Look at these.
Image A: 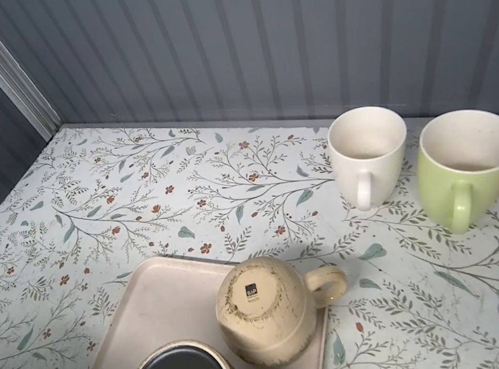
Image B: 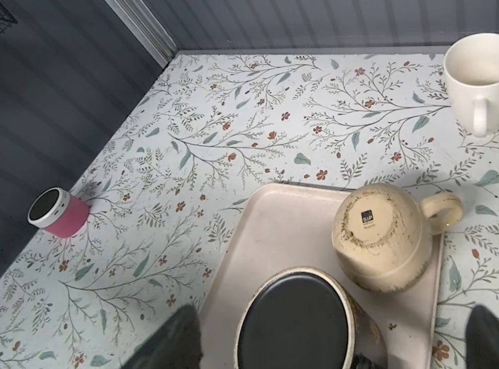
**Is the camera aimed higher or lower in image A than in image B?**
higher

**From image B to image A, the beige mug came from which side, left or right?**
right

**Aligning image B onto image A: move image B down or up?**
down

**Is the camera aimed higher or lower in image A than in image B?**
higher

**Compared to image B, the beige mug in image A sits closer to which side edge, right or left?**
left

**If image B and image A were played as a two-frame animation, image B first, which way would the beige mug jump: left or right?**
left

